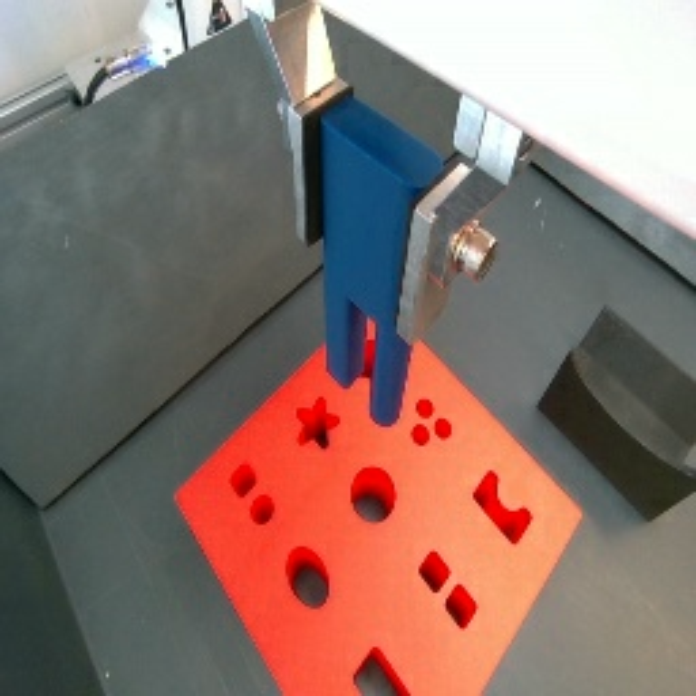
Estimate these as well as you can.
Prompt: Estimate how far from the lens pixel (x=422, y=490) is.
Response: Looks like 34.0cm.

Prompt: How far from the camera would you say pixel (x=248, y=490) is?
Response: It's 37.0cm away.

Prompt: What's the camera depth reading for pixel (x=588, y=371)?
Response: The camera is 43.5cm from pixel (x=588, y=371).

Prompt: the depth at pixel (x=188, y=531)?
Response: Roughly 37.6cm.

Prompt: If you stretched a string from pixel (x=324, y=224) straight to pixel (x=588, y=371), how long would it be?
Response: About 38.7cm apart.

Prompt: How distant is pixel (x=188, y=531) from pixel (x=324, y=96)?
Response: About 32.9cm, straight-line.

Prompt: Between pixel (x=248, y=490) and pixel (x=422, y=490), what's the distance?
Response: ~14.8cm

